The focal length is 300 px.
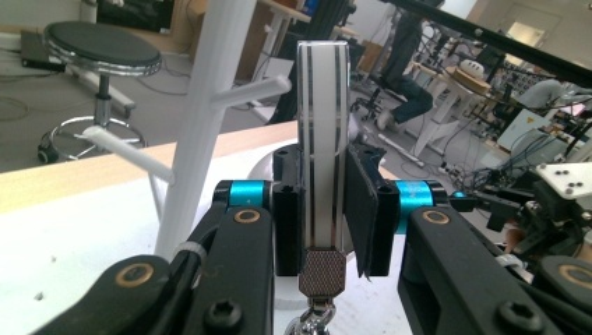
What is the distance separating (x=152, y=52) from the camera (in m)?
1.012

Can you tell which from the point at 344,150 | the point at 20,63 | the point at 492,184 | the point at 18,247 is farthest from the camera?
the point at 492,184

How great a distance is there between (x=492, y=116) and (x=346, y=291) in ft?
15.800

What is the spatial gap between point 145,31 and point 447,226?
9.379 ft

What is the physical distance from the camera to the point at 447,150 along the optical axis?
3.115 meters

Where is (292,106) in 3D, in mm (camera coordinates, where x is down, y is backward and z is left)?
(-273, -1388, 11)

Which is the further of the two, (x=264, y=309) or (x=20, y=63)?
(x=20, y=63)

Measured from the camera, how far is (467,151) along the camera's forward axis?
3322mm

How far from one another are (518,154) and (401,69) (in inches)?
48.47

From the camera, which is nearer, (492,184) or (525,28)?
(492,184)

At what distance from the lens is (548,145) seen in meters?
2.383

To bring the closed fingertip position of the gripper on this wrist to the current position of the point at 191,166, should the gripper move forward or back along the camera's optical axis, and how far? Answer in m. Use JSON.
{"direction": "forward", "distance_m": 0.054}

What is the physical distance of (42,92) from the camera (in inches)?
56.68

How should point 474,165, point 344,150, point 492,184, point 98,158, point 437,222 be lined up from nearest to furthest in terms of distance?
1. point 437,222
2. point 344,150
3. point 98,158
4. point 492,184
5. point 474,165

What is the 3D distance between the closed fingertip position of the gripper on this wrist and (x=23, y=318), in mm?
232

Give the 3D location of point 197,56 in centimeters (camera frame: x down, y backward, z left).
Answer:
(-5.2, -14.2, 4.6)

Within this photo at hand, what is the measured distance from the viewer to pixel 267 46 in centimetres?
211.5

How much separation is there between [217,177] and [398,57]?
2.860 m

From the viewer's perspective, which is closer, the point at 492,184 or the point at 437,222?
the point at 437,222

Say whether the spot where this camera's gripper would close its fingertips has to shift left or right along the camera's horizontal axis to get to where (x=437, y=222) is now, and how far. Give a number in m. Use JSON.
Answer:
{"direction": "right", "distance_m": 0.022}

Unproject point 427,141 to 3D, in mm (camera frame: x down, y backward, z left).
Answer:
(-213, -2609, -1150)

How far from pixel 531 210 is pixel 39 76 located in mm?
2058

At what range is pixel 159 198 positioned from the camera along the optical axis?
8.11 inches

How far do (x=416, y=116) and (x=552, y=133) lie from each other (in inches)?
41.89

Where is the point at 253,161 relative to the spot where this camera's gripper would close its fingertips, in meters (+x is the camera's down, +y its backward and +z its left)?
(-0.015, -0.364, 0.076)

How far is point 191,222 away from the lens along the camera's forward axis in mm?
191

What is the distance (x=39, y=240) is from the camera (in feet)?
0.807
